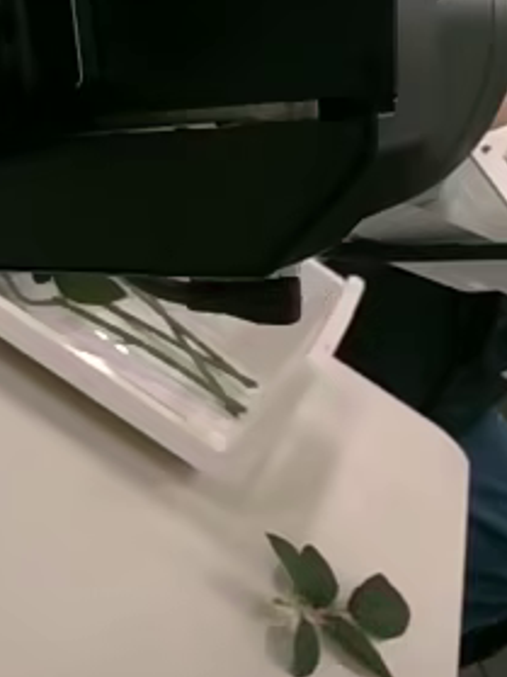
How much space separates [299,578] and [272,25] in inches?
20.73

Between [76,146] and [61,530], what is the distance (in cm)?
43.7

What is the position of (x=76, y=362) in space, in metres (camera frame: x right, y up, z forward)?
(-0.120, -0.017, 0.640)

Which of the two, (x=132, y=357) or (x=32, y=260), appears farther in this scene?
(x=132, y=357)

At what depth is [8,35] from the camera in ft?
0.417

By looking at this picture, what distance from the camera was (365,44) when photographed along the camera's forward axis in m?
0.117

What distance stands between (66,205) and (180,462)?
0.551 meters

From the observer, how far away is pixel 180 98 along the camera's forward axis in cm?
12.7

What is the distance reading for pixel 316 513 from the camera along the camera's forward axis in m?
0.724

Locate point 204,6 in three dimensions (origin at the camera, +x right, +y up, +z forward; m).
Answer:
(-0.006, 0.041, 0.123)

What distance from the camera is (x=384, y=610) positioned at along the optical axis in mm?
643

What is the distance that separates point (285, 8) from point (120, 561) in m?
0.465

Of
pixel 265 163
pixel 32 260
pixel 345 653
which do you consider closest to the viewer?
pixel 265 163

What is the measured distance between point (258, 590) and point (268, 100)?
1.671ft

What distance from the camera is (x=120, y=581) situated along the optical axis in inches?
20.84

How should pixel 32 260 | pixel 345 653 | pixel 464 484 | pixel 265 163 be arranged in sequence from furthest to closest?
1. pixel 464 484
2. pixel 345 653
3. pixel 32 260
4. pixel 265 163

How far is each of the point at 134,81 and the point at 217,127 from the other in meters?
0.014

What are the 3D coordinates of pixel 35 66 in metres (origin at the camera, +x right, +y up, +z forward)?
(-0.029, 0.036, 0.129)

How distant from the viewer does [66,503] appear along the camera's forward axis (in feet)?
1.845

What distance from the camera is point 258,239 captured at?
12.9 cm

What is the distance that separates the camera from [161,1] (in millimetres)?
124

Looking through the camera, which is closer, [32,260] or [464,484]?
[32,260]
